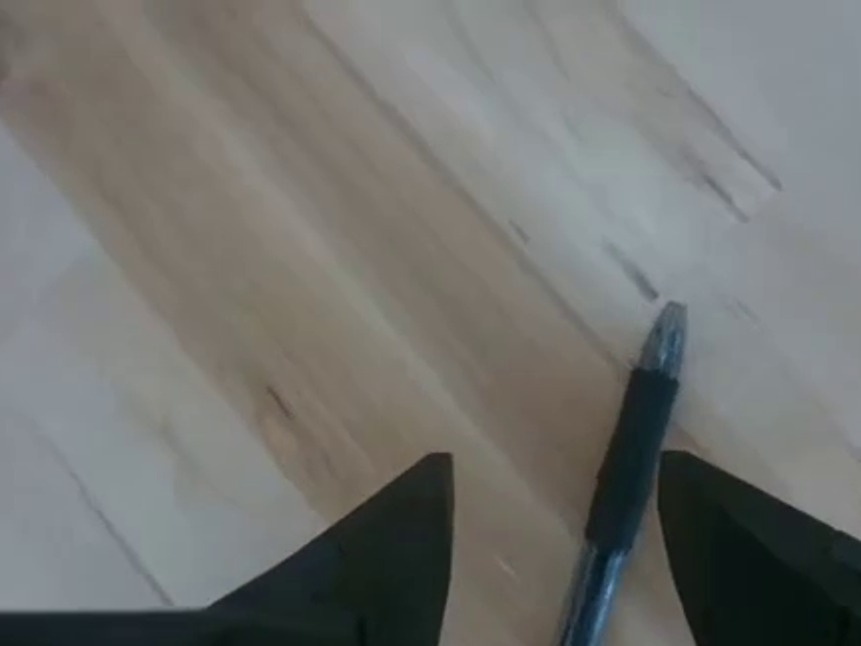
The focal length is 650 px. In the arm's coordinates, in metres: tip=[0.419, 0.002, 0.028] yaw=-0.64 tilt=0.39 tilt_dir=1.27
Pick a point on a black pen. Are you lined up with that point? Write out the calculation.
Black pen: pixel (622, 475)
Spot straight below the gripper: (564, 446)
Error right in the image ≈ 0.013 m
Error up in the image ≈ -0.005 m
Image right, in the arm's axes = (cos(yaw), sin(yaw)) = (cos(-0.64), sin(-0.64)) = (0.802, -0.597)
Image up, in the arm's axes = (-sin(yaw), cos(yaw)) = (0.597, 0.802)
Move = error right × image right + error up × image up = 0.013 × (0.802, -0.597) + (-0.005) × (0.597, 0.802) = (0.007, -0.012) m
New position = tip + move = (0.419, 0.002) + (0.007, -0.012) = (0.426, -0.010) m
Distance to move = √(0.007² + (-0.012)²) = 0.014 m
Lined up (within 0.02 m)? 0.014 < 0.02, so yes
